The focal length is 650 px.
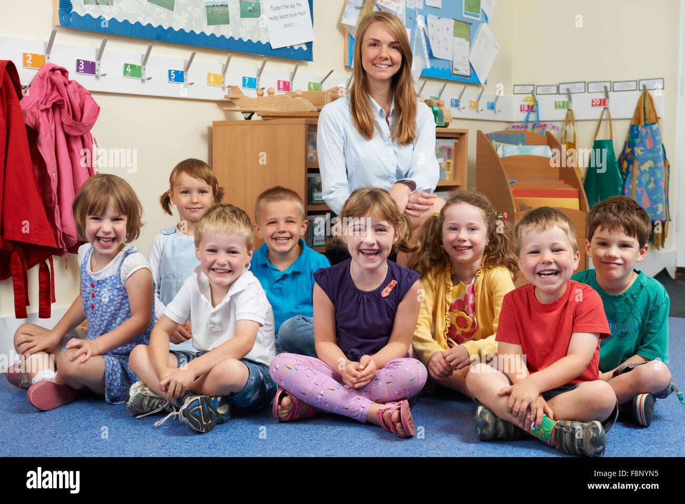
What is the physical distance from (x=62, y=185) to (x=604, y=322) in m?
1.60

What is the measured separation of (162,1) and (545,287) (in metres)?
1.73

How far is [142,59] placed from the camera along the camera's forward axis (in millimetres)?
2330

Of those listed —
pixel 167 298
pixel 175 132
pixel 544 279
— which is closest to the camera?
pixel 544 279

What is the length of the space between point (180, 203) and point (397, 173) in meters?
0.76

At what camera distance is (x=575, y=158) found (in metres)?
3.80

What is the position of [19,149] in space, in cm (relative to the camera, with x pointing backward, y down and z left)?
(-188, -30, 94)

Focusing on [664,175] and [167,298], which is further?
[664,175]

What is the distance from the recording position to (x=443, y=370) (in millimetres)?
1719

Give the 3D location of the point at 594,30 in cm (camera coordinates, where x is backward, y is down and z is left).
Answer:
(-380, -130, -148)

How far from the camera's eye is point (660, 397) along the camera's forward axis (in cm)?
160

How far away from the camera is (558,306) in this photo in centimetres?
147

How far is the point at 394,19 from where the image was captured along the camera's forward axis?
219 centimetres

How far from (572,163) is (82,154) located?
2.71 metres

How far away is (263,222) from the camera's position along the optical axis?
1.93 m

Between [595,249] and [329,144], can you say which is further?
[329,144]

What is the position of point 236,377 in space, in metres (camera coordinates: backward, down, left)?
(-1.51, 0.29, 0.25)

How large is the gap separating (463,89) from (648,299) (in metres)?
2.39

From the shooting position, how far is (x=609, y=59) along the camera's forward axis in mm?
3752

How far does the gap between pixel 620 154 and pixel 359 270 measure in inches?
103

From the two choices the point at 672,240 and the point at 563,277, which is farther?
the point at 672,240

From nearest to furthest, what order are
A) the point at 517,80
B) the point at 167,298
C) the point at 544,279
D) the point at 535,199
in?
the point at 544,279 < the point at 167,298 < the point at 535,199 < the point at 517,80

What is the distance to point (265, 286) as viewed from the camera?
1926 mm
